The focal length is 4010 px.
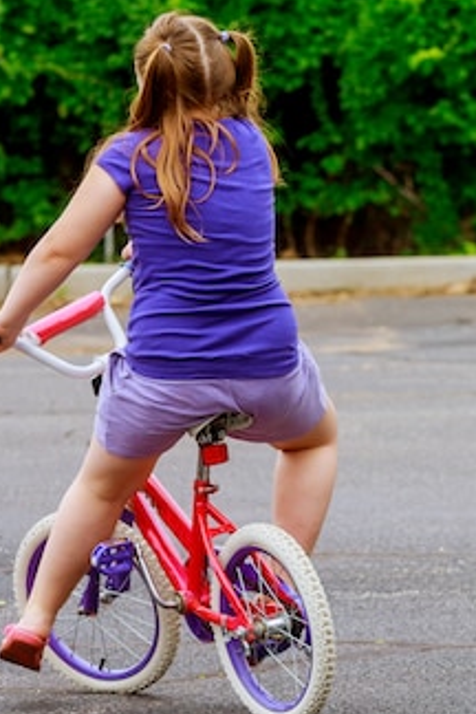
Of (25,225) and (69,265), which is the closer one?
(69,265)

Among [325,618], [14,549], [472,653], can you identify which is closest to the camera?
[325,618]

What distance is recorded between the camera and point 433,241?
2786 cm

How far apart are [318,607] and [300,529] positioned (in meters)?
0.70

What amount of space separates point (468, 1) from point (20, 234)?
3537 millimetres

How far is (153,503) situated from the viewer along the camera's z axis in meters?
9.56

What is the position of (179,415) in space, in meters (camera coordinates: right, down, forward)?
(-0.13, 0.13, 8.83)

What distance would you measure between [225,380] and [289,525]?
61cm

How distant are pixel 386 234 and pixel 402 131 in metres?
1.18

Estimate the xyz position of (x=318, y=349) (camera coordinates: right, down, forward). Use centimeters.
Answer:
(44, -4, 2200)

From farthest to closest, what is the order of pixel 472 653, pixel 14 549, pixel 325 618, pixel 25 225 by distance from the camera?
pixel 25 225 → pixel 14 549 → pixel 472 653 → pixel 325 618

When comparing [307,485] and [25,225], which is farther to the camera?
[25,225]

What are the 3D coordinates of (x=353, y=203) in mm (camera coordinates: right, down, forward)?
(796, -1054, 27577)

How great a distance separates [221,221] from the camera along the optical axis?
29.0 ft

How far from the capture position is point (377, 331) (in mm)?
23253

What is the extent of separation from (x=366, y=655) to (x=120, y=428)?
5.31ft

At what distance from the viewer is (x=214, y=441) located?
9.06 metres

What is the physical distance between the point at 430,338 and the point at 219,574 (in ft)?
44.4

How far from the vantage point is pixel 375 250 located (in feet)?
93.0

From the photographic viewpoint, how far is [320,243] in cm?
2837

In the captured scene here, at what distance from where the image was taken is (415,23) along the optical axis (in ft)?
87.4

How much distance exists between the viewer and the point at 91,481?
360 inches

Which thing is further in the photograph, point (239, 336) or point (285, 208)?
point (285, 208)
